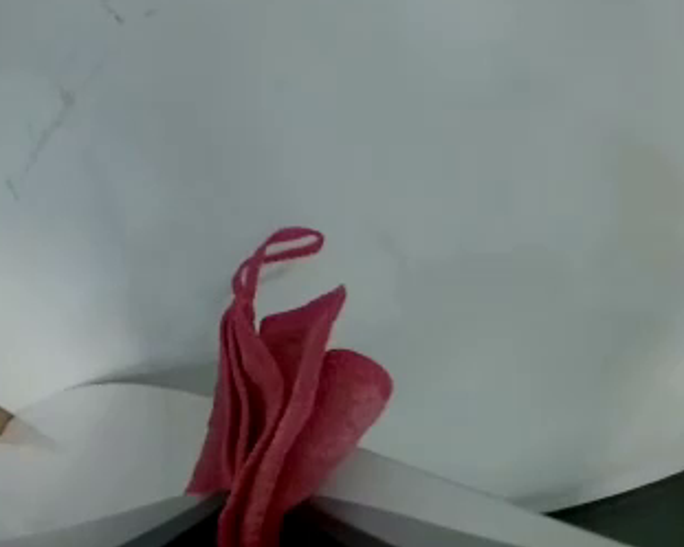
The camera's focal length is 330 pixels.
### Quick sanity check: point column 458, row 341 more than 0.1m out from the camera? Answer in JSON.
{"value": true}

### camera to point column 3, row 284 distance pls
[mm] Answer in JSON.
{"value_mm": 191}

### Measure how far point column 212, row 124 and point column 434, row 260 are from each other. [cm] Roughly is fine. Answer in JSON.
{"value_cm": 13}

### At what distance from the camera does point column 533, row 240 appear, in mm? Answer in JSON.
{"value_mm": 178}

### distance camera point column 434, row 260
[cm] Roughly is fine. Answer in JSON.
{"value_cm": 19}

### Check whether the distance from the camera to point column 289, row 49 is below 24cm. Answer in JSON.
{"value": true}

